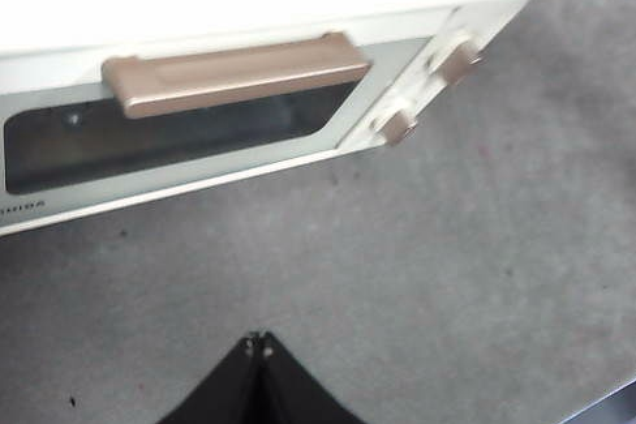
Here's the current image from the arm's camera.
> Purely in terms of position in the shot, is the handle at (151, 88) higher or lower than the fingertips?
Higher
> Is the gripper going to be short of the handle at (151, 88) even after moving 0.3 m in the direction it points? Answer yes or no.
No
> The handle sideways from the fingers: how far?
Left 0.047 m
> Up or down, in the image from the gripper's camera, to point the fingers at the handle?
Up
